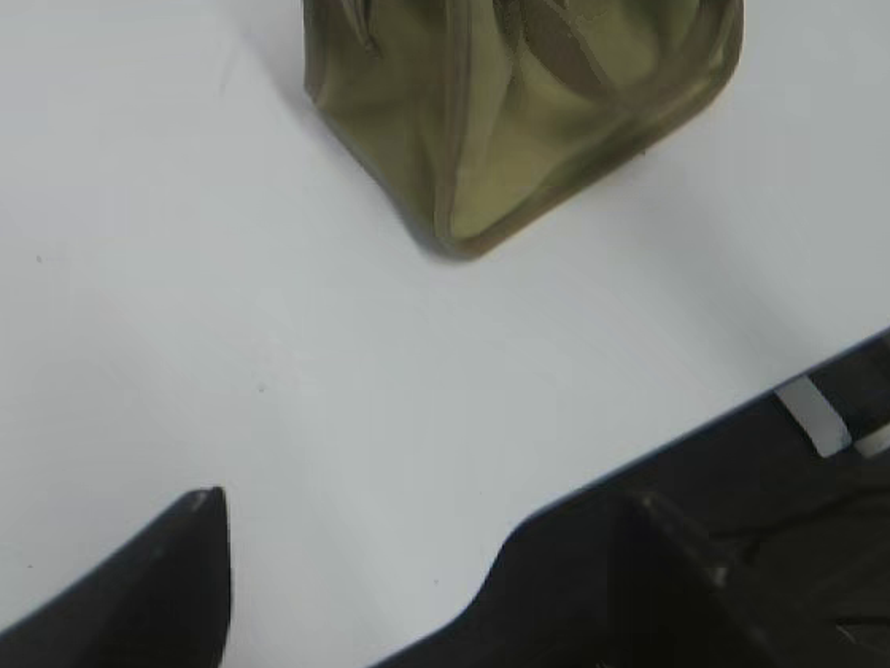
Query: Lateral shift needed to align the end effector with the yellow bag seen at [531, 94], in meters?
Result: About 0.054 m to the right.
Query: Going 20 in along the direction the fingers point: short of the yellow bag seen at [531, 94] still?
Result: No.
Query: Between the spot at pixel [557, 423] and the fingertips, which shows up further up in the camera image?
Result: The spot at pixel [557, 423] is further up in the camera image.
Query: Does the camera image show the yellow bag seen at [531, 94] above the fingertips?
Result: Yes.
